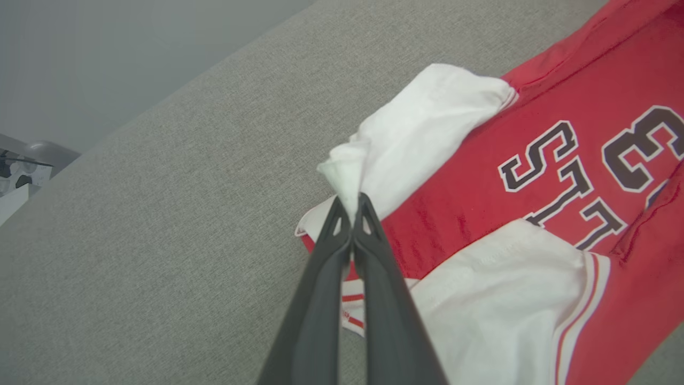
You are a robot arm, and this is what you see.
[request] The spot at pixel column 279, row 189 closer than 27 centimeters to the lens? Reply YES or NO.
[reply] YES
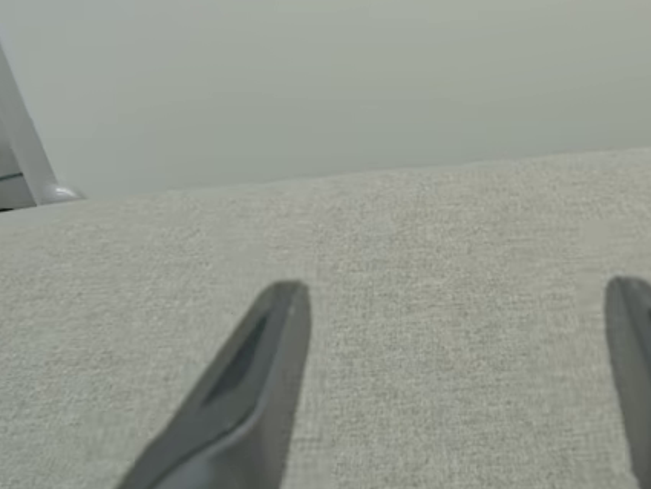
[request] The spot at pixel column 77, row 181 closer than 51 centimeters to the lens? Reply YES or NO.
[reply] NO
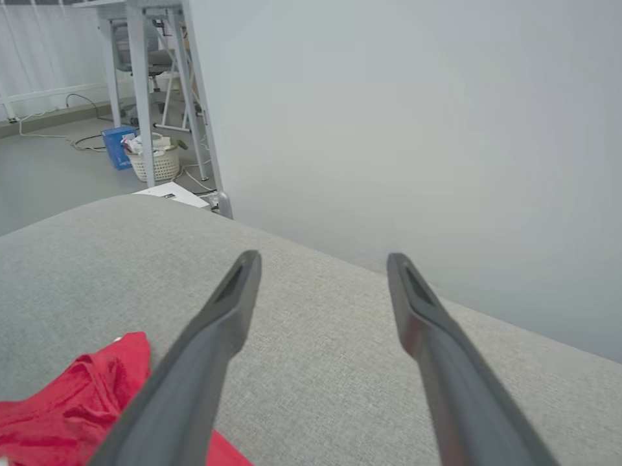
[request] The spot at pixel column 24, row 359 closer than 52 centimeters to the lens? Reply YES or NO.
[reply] YES
